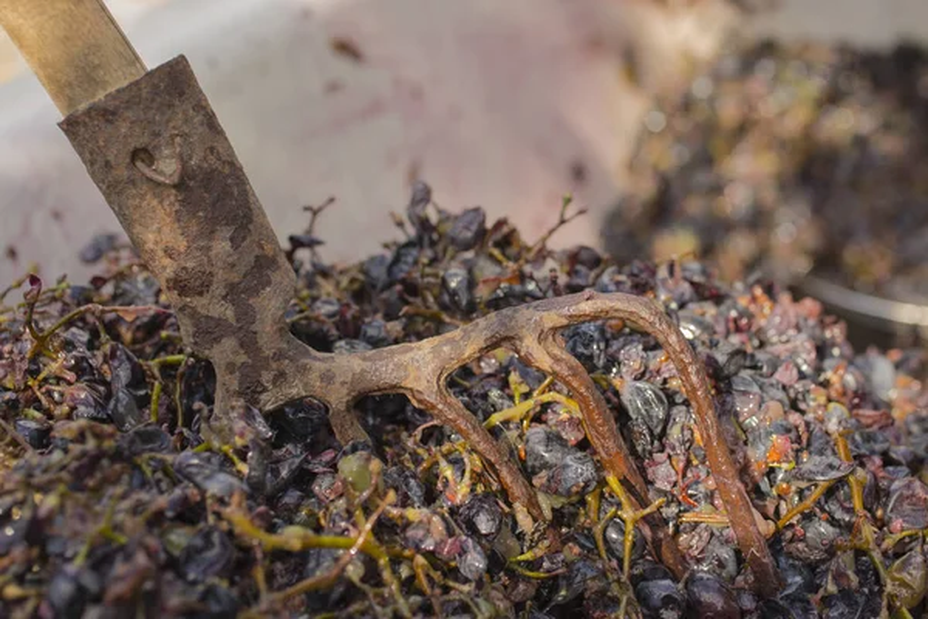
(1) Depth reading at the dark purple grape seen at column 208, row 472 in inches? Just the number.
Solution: 12.3
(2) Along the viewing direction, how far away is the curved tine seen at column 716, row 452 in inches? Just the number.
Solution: 13.7
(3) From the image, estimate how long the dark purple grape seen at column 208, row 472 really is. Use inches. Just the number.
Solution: 0.7
